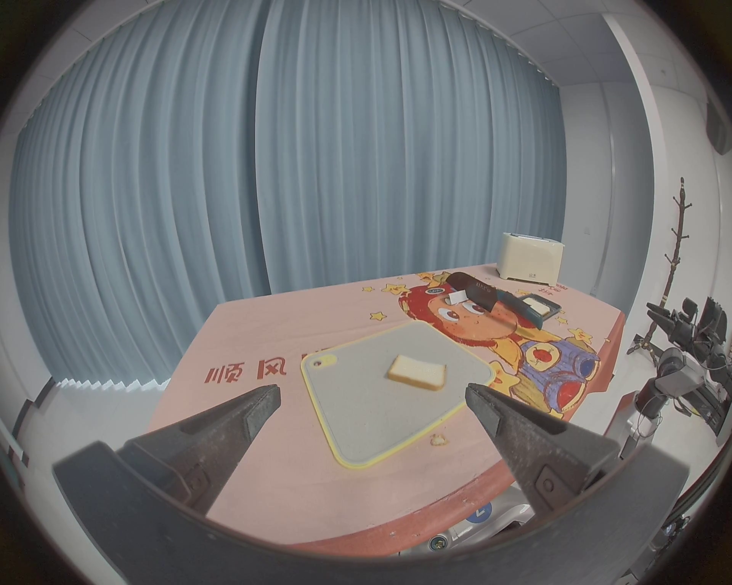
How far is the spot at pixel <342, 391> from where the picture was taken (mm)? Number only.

252

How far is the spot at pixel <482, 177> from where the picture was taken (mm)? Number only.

1212

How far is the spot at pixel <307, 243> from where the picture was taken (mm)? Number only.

1024

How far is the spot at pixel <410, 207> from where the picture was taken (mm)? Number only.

1111

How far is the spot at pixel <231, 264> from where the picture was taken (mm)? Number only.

912

